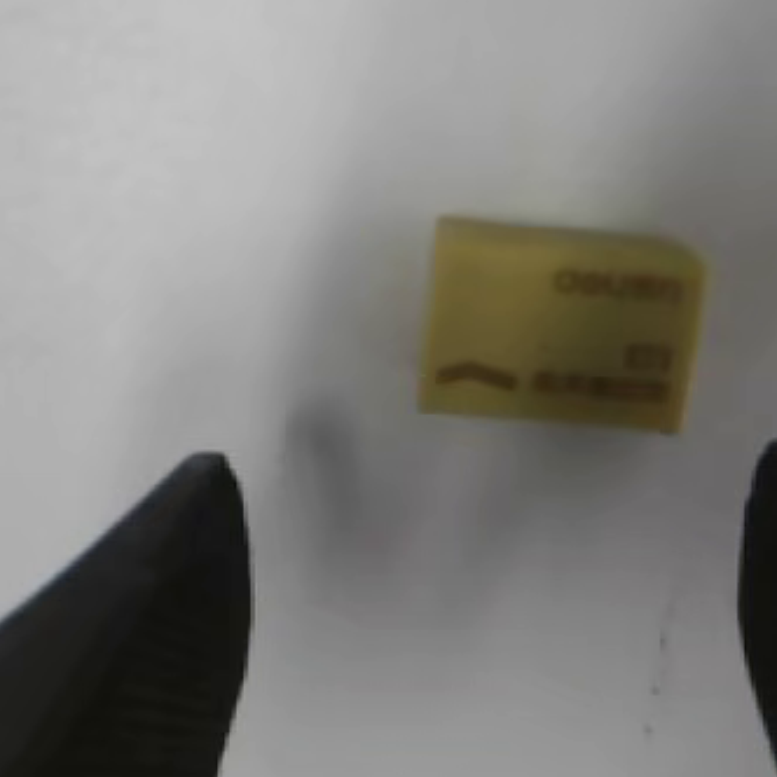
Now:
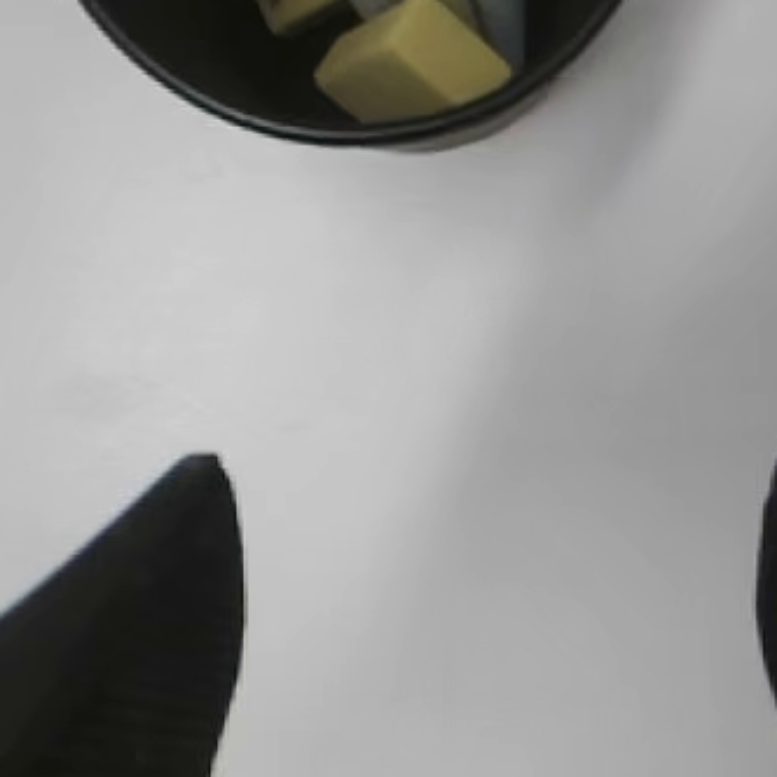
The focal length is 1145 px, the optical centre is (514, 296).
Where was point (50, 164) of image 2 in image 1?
out of view
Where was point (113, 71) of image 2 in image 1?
out of view
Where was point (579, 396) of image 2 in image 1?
out of view
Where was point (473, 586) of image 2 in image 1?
out of view
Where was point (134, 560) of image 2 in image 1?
on the gripper
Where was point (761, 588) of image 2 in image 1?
on the gripper
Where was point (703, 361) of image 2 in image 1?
out of view
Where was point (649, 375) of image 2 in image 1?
out of view
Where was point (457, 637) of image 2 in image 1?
out of view
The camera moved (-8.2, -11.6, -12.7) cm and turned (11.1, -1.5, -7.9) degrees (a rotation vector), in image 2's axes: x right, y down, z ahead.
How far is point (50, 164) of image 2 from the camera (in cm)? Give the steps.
In image 1: out of view, so can't triangulate
Estimated depth ≈ 24.5 cm
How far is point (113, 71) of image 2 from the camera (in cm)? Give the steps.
In image 1: out of view, so can't triangulate
Estimated depth ≈ 24.2 cm
